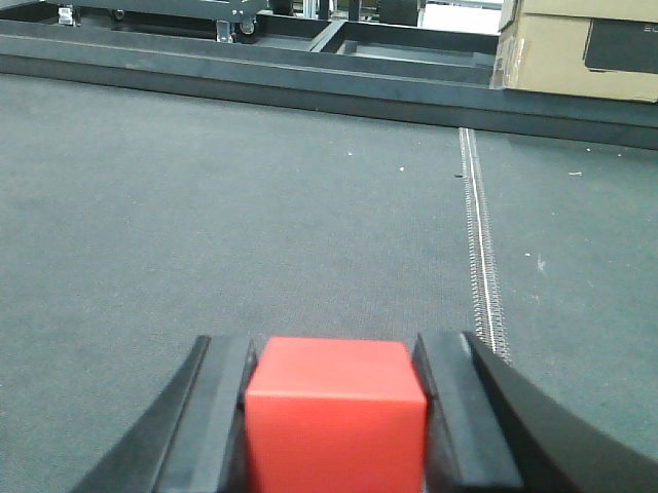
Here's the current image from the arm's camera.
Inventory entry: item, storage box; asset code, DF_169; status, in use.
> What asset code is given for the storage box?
DF_169
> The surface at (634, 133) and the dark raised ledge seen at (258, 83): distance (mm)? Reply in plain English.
That's roughly 670 millimetres.
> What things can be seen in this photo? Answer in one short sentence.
There is a red block, two dark gripper fingers, a dark grey-green surface with a pale stitched seam, a dark metal frame and a tan box.
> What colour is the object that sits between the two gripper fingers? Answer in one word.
Red
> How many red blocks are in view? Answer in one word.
One
